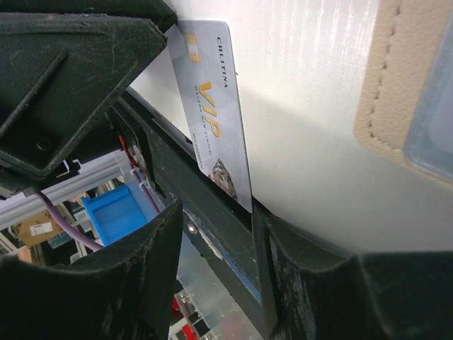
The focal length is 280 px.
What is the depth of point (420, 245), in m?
0.065
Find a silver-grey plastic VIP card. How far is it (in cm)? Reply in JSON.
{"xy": [200, 49], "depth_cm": 11.2}
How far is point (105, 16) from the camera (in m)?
0.105
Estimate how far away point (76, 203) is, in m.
2.383
